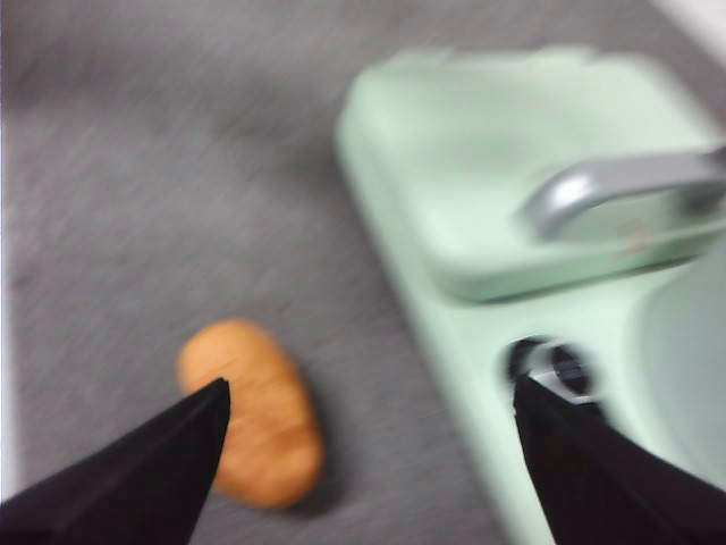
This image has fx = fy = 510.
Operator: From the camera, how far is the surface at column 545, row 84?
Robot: About 35.0 centimeters.
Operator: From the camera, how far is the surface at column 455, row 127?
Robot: About 30.2 centimeters.
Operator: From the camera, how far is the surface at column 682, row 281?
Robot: About 27.1 centimeters.
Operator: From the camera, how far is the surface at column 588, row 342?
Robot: About 27.9 centimeters.
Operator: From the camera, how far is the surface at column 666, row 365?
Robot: About 25.3 centimeters.
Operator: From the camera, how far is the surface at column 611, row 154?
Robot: About 31.8 centimeters.
